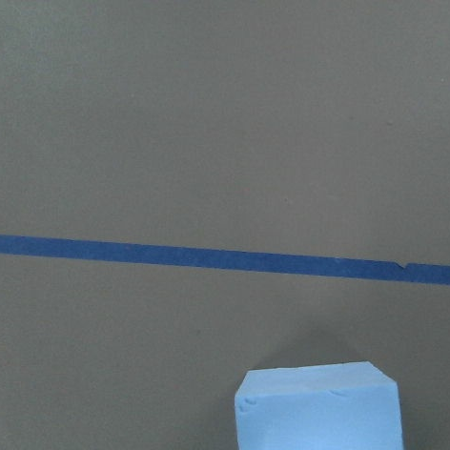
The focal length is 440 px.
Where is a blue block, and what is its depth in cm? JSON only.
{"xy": [336, 410], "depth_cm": 16.5}
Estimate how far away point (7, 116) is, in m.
0.247
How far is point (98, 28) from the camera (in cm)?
25.4
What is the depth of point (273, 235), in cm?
23.6
